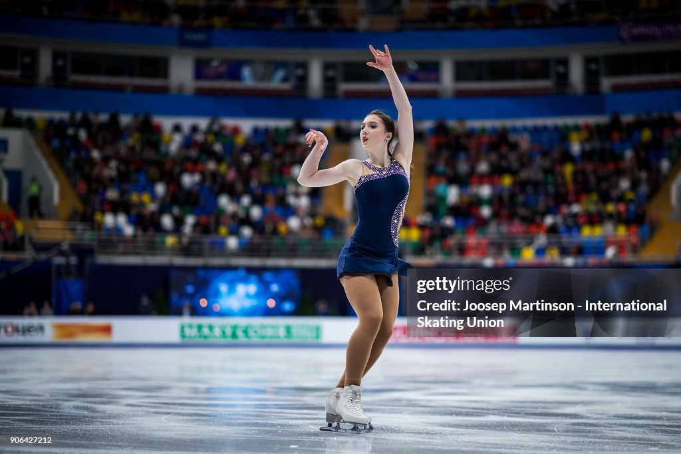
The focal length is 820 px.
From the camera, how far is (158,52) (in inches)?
1467

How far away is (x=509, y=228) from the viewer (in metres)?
27.3

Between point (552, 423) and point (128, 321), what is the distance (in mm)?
17212

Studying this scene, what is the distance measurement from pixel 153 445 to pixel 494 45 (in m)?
33.3

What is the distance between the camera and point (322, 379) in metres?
11.6

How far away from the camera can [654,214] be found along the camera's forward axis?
2800 cm

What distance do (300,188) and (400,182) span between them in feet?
81.3

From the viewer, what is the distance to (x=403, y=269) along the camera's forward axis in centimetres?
629

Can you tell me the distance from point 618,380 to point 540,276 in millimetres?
5135

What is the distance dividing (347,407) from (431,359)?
11455 mm

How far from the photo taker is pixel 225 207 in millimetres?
29047

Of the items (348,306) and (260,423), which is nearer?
(260,423)

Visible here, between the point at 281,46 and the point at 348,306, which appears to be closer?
the point at 348,306

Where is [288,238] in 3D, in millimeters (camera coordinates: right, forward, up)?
(-1646, 26109, -382)

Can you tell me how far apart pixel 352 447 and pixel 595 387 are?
6.08 metres

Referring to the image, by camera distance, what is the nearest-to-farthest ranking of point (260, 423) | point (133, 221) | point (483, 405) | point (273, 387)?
point (260, 423) → point (483, 405) → point (273, 387) → point (133, 221)

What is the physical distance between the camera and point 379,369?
13805 millimetres

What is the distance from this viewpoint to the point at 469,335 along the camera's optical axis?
703 centimetres

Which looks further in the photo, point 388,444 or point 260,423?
point 260,423

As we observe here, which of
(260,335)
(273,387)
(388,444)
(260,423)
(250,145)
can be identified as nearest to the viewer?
(388,444)

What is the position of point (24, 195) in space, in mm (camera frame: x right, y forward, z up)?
(-11682, 30203, 1179)

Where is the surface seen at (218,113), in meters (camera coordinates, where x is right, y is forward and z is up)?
(-5.33, 35.72, 4.94)

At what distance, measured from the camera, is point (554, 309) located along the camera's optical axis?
23.4 feet
